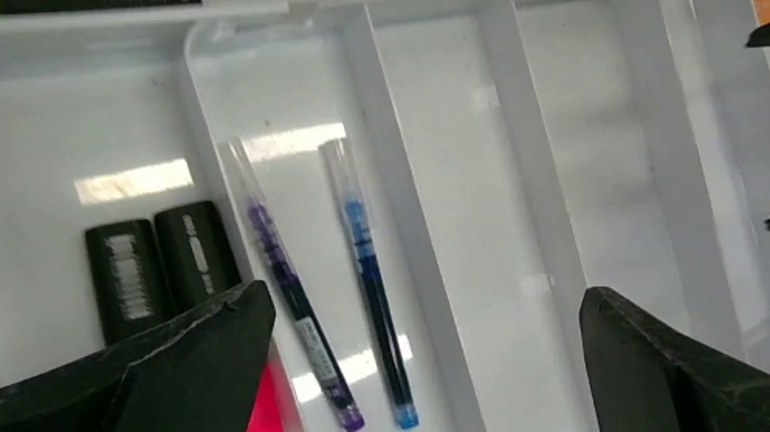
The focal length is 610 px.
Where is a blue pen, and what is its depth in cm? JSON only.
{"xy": [338, 154], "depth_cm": 29.1}
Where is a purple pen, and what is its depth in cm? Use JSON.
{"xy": [321, 356], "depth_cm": 27.2}
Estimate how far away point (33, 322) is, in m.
0.229
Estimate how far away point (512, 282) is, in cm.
33.2
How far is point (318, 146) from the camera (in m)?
0.287
